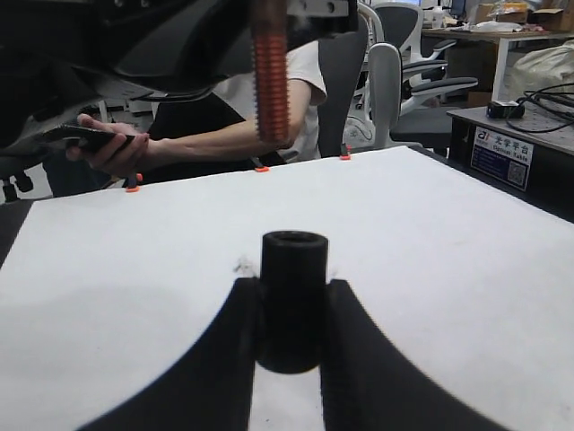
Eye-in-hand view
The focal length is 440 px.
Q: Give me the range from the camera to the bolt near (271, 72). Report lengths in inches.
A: about 3.6 inches
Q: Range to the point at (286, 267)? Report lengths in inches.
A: about 4.1 inches
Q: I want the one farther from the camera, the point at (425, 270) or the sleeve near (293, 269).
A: the point at (425, 270)
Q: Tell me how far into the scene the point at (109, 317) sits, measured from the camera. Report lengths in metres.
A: about 0.375 metres
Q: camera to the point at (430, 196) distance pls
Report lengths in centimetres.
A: about 58.1 centimetres
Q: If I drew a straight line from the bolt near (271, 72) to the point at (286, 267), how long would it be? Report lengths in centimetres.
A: about 4.5 centimetres
